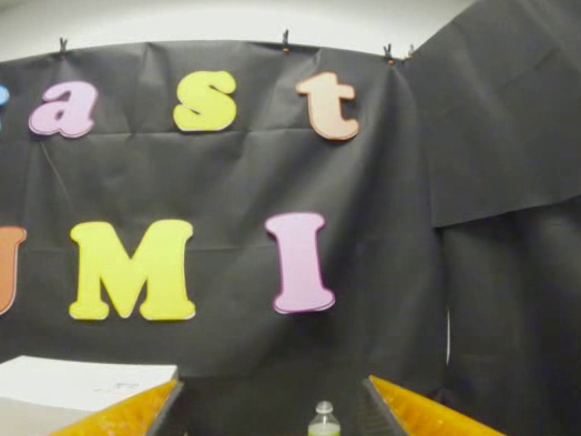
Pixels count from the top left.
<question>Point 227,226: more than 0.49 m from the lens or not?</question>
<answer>Yes</answer>
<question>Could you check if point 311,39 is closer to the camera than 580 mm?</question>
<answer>No</answer>
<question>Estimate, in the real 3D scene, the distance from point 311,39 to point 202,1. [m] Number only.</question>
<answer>0.503</answer>
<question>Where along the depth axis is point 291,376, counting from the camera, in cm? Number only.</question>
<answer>85.4</answer>
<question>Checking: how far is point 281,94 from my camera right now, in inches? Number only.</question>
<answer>42.5</answer>
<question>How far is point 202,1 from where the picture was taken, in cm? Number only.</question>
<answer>119.4</answer>
